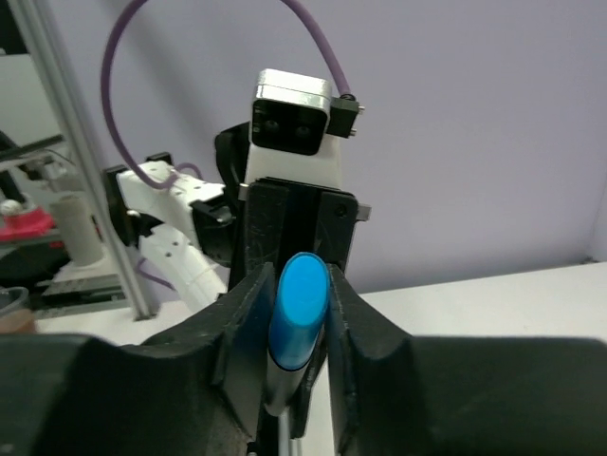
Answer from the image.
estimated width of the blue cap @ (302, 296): 15 mm
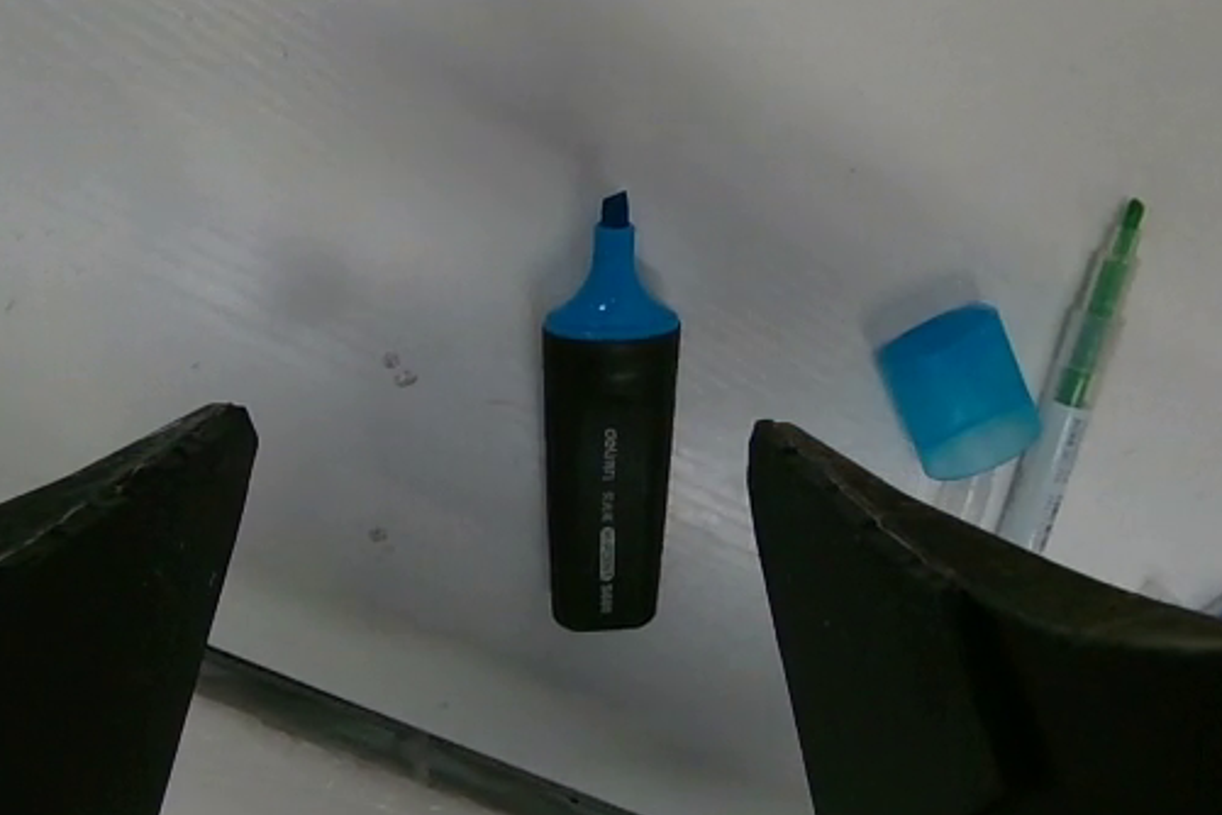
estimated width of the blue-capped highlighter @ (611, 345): 26 mm
